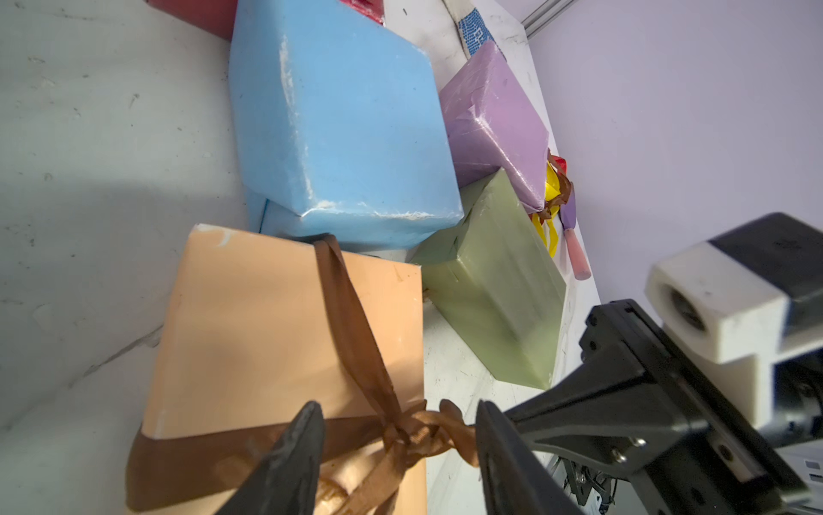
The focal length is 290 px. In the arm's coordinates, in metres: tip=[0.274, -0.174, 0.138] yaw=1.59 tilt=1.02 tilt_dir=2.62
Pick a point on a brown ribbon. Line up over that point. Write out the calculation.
Brown ribbon: at (178, 471)
Where the gripper would land: (281, 393)
Offset right in the image: about -0.053 m
Offset up in the image: about -0.017 m
Image right, in the arm's axes = (cos(yaw), sin(yaw)) = (cos(1.59), sin(1.59)) = (-0.019, 1.000)
Image up, in the arm's axes = (-sin(yaw), cos(yaw)) = (-1.000, -0.019)
Move = offset right * image right + offset up * image up = -0.053 * (-0.019, 1.000) + (-0.017) * (-1.000, -0.019) = (0.018, -0.053) m
Target = tip + move = (0.274, -0.174) + (0.018, -0.053) = (0.292, -0.227) m
Distance to move = sqrt(0.018^2 + (-0.053)^2) = 0.056 m
Lined up already (within 0.02 m)? 0.056 >= 0.02, so no
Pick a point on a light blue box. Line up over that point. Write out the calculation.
Light blue box: at (347, 167)
Where the gripper would land: (281, 393)
Offset right in the image: about -0.008 m (measured parallel to the ground, though from here the point appears right of the landing spot)
Offset up in the image: about 0.108 m
Image right, in the arm's axes = (cos(yaw), sin(yaw)) = (cos(1.59), sin(1.59)) = (-0.019, 1.000)
Image up, in the arm's axes = (-sin(yaw), cos(yaw)) = (-1.000, -0.019)
Move = offset right * image right + offset up * image up = -0.008 * (-0.019, 1.000) + 0.108 * (-1.000, -0.019) = (-0.108, -0.010) m
Target = tip + move = (0.274, -0.174) + (-0.108, -0.010) = (0.166, -0.184) m
Distance to move = sqrt((-0.108)^2 + (-0.010)^2) = 0.108 m
Lined up already (within 0.02 m)? 0.108 >= 0.02, so no
